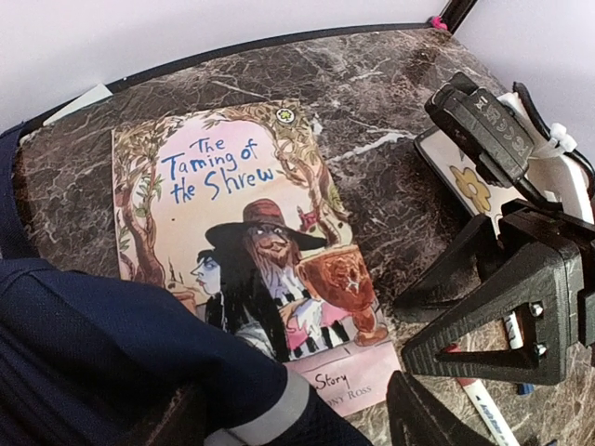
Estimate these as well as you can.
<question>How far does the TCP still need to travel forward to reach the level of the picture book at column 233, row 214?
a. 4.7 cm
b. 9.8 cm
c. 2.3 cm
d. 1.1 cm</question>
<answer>b</answer>
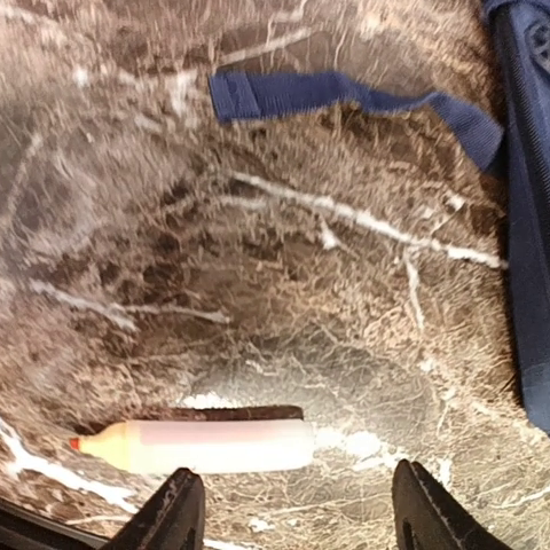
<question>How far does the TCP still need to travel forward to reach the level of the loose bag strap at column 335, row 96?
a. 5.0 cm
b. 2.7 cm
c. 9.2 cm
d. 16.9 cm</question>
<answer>c</answer>
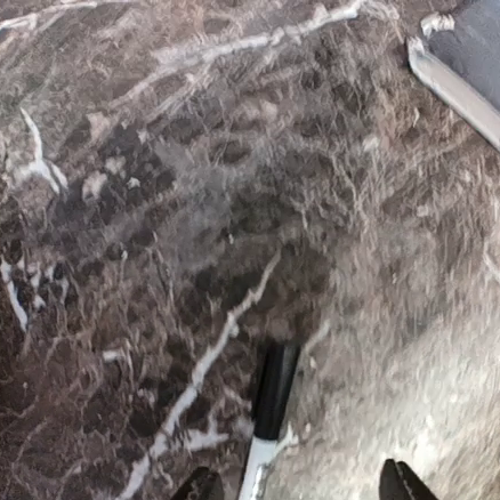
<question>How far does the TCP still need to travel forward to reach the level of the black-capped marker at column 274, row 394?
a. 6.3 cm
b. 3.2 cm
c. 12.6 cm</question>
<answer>a</answer>
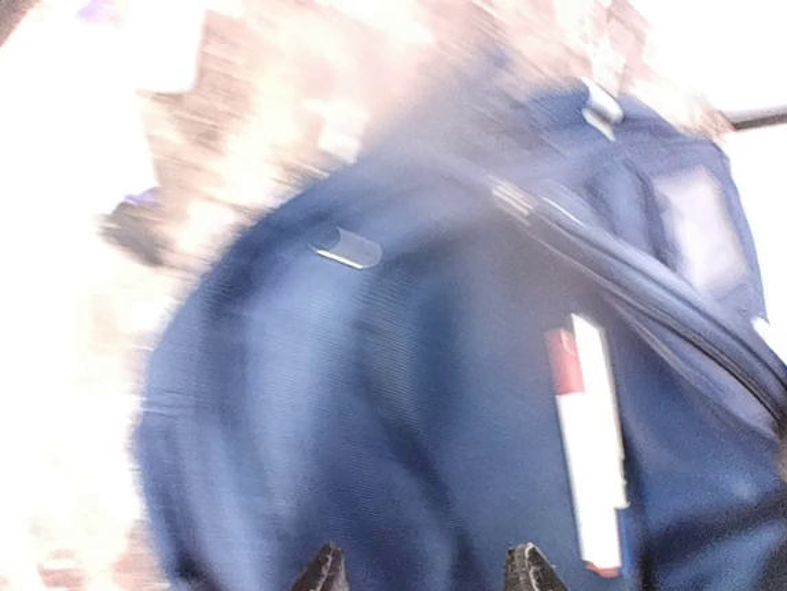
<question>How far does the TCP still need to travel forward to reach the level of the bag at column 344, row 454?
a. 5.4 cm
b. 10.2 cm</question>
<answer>a</answer>
